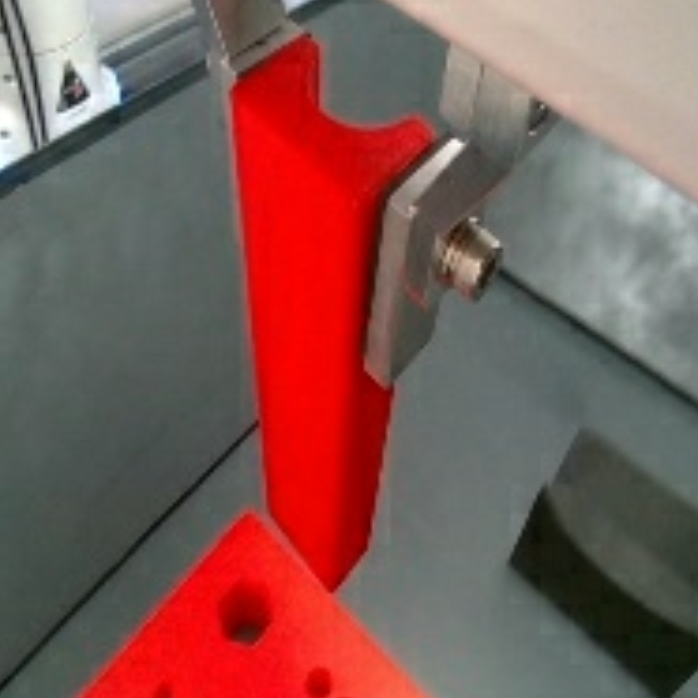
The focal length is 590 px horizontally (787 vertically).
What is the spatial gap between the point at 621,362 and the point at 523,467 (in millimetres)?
154

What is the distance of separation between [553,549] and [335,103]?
1.155 feet

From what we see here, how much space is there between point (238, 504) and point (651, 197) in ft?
1.451

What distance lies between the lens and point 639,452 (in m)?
0.528

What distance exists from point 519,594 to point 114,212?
370mm

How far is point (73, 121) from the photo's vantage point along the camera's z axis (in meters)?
0.556

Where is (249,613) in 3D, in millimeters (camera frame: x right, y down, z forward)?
(-67, 134, 385)

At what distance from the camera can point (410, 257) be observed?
0.364 feet

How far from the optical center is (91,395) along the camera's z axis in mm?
408

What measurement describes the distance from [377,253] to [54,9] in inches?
20.89

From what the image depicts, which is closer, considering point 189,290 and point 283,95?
point 283,95

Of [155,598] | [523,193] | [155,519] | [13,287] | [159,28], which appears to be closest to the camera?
[13,287]

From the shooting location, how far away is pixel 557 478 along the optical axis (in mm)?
495

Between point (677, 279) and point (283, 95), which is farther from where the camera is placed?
point (677, 279)

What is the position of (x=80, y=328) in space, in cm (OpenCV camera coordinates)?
(-19.3, -1.1, 40.6)

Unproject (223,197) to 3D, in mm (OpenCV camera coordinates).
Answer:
(-105, -94, 486)

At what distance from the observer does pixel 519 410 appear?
54.1 cm

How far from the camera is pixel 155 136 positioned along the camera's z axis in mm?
453

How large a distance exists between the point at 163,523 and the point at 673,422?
450mm

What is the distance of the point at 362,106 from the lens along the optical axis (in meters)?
0.588

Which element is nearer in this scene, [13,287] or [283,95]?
[283,95]

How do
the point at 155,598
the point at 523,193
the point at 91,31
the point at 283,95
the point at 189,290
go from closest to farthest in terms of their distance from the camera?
the point at 283,95
the point at 155,598
the point at 189,290
the point at 91,31
the point at 523,193

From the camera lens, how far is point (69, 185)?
1.343 ft
